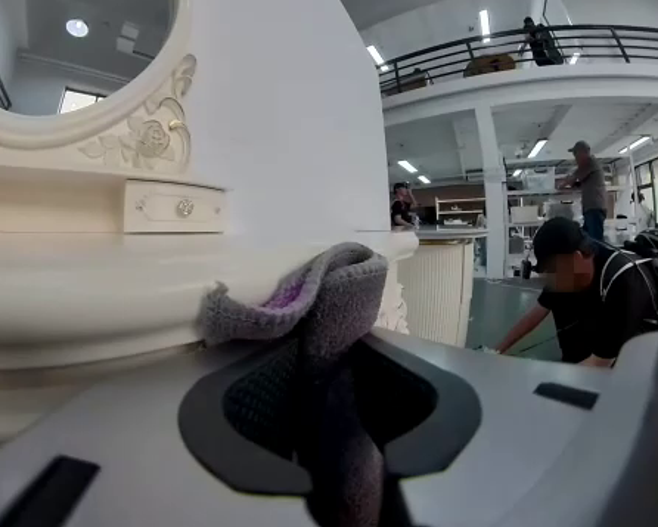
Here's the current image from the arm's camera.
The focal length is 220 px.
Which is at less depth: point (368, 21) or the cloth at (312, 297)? The cloth at (312, 297) is the nearer one.
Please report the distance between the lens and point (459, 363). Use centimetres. I'd estimate 7.2cm.
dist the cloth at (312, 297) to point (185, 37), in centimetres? ~63.3cm
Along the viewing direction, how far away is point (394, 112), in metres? Around 2.906m.
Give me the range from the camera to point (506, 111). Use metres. Roughly 2.260m.
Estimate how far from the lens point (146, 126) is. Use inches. 11.6in or so.
